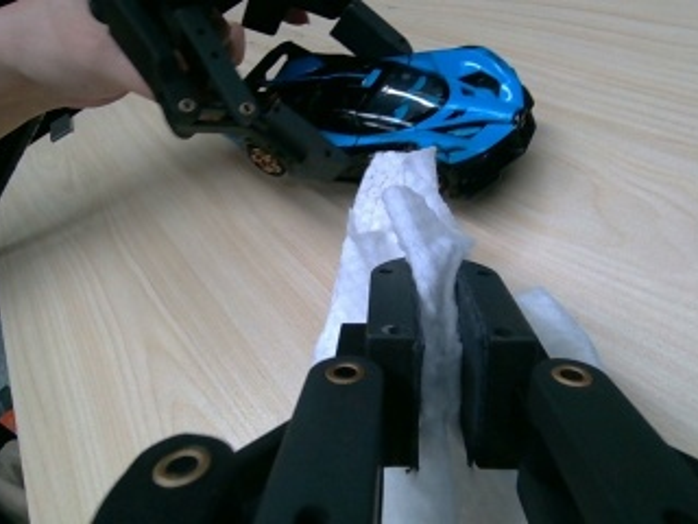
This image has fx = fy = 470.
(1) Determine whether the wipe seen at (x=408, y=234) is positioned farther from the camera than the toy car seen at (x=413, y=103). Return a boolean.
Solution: False
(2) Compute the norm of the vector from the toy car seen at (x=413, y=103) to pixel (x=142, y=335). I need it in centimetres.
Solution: 16.8 centimetres
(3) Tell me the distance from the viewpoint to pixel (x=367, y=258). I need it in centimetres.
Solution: 12.8 centimetres
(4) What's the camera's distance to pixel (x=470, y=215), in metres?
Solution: 0.203 metres
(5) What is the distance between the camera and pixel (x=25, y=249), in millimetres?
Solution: 343 millimetres
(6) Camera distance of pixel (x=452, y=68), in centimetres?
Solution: 19.6 centimetres
